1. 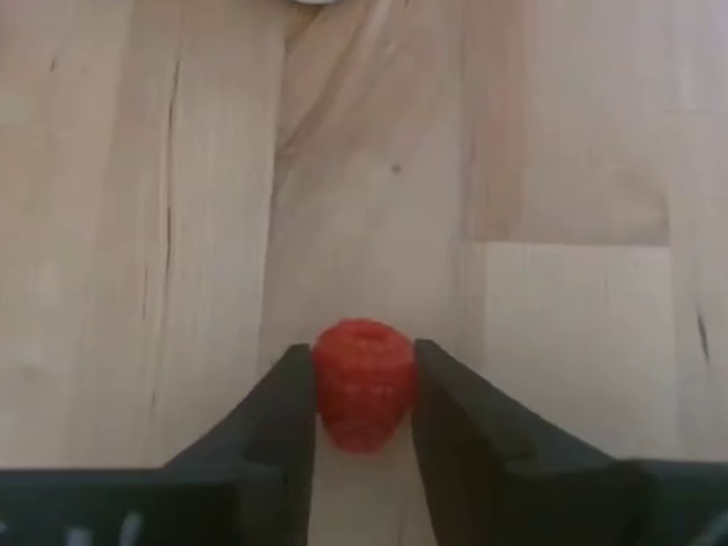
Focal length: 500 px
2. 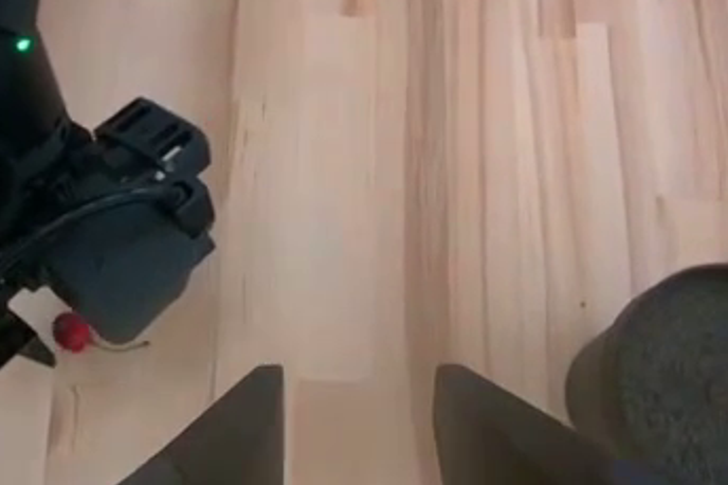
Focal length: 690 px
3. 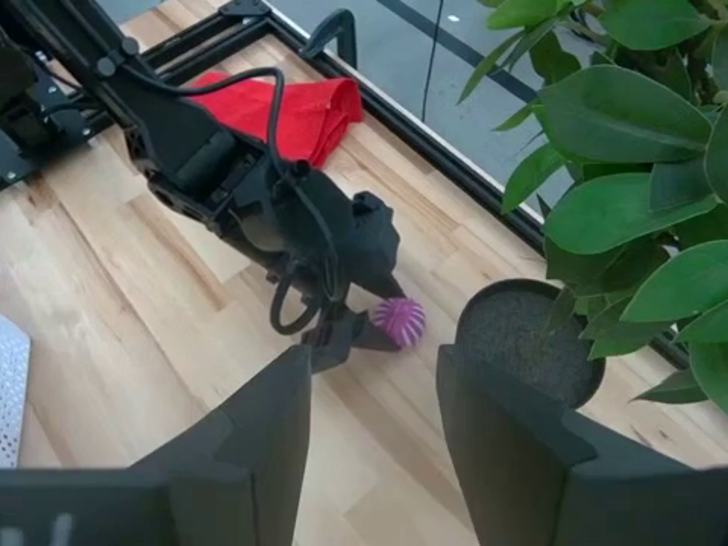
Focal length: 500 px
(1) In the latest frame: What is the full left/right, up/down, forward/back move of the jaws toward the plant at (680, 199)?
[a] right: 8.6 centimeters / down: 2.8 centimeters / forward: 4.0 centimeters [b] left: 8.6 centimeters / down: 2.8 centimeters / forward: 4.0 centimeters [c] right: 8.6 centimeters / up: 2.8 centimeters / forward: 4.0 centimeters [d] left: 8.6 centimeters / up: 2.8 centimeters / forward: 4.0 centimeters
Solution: c
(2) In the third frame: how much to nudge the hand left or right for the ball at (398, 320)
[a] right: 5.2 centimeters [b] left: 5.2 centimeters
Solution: a
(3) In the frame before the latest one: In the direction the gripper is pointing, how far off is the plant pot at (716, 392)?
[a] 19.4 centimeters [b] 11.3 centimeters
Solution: a
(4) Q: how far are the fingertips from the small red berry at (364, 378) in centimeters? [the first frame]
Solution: 1.6 centimeters
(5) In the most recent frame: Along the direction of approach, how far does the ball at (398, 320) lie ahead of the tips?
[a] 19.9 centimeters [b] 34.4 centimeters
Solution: b
